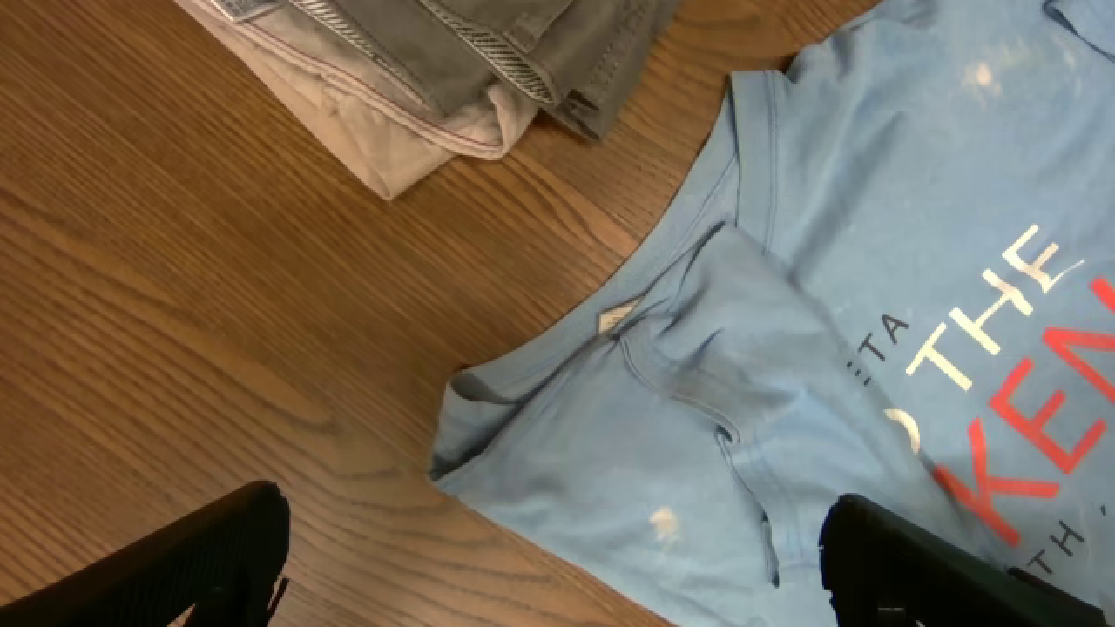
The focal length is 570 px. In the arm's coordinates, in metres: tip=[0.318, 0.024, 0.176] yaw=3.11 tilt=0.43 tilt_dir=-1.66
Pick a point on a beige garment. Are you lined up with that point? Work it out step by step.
Beige garment: pixel (342, 94)
Going straight down, the gripper lands at: (546, 374)
Offset right in the image ≈ -0.092 m
Offset up in the image ≈ 0.125 m
Image right, in the arm's axes = (cos(yaw), sin(yaw)) = (cos(3.11), sin(3.11)) = (-1.000, 0.032)
Image up, in the arm's axes = (-sin(yaw), cos(yaw)) = (-0.032, -1.000)
Move = offset right × image right + offset up × image up = -0.092 × (-1.000, 0.032) + 0.125 × (-0.032, -1.000) = (0.088, -0.128) m
New position = tip + move = (0.318, 0.024) + (0.088, -0.128) = (0.406, -0.104) m
Distance to move = √(0.088² + (-0.128)²) = 0.155 m
Lined up (within 0.02 m)? 0.155 ≥ 0.02, so no
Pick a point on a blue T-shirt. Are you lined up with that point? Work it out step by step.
Blue T-shirt: pixel (842, 340)
Going straight down, the gripper lands at: (546, 374)
Offset right in the image ≈ 0.146 m
Offset up in the image ≈ 0.018 m
Image right, in the arm's axes = (cos(yaw), sin(yaw)) = (cos(3.11), sin(3.11)) = (-1.000, 0.032)
Image up, in the arm's axes = (-sin(yaw), cos(yaw)) = (-0.032, -1.000)
Move = offset right × image right + offset up × image up = 0.146 × (-1.000, 0.032) + 0.018 × (-0.032, -1.000) = (-0.147, -0.013) m
New position = tip + move = (0.318, 0.024) + (-0.147, -0.013) = (0.171, 0.011) m
Distance to move = √((-0.147)² + (-0.013)²) = 0.148 m
Lined up (within 0.02 m)? 0.148 ≥ 0.02, so no
